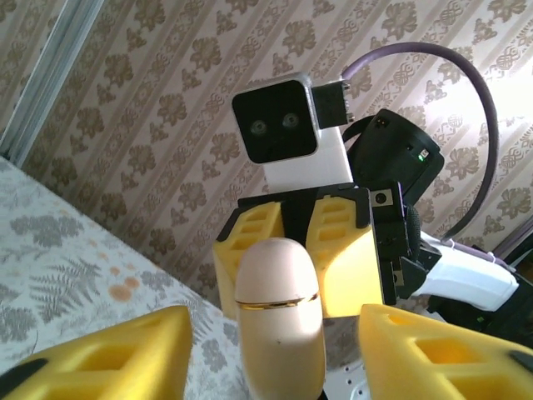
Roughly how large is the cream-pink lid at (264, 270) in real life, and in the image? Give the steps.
True size ≈ 2.1 cm
Endpoints: (237, 272), (313, 267)
Apparent size = √((313 − 237)² + (272 − 267)²) = 76 px
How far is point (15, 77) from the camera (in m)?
0.65
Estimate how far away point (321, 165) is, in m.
0.18
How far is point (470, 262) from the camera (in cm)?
36.4
